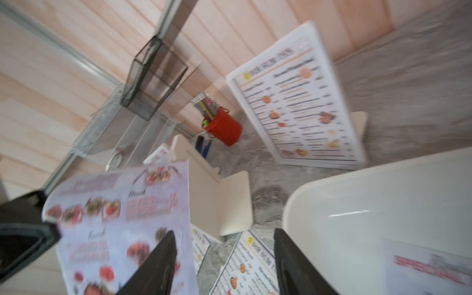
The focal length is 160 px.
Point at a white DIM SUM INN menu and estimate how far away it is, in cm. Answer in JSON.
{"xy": [284, 86], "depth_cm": 25.4}
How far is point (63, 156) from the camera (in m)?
0.70
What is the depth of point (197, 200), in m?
0.38
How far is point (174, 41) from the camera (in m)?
0.56
